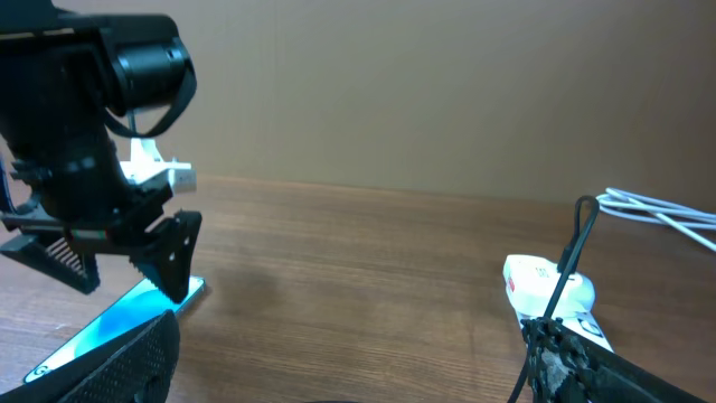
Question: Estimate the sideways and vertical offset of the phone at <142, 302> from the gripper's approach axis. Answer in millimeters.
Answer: 209 millimeters to the left / 167 millimeters down

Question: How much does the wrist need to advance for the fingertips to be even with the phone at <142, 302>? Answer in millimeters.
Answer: 207 millimeters

